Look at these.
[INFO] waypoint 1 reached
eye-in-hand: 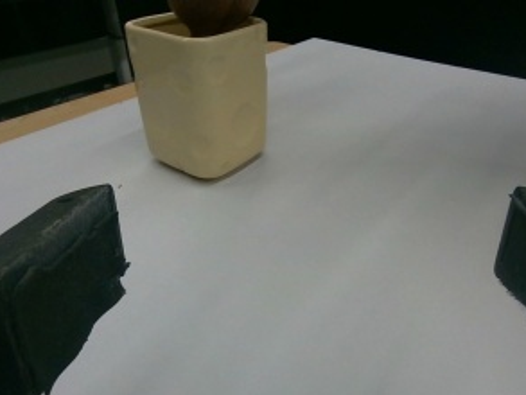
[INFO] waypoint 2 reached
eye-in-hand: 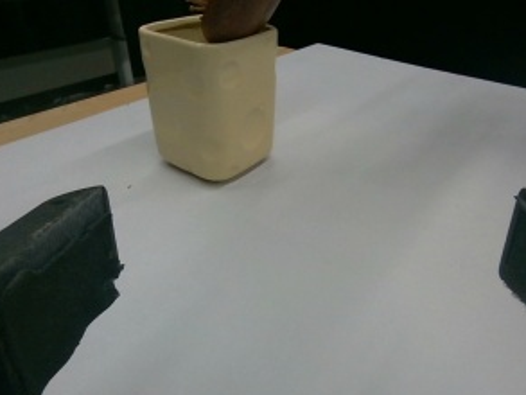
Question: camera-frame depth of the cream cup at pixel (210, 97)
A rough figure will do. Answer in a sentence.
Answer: From the viewpoint of this photo, the cream cup at pixel (210, 97) is 0.27 metres away.

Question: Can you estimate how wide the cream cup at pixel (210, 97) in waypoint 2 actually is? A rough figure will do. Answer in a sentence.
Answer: Side to side, the width of the cream cup at pixel (210, 97) in waypoint 2 is about 0.10 metres.

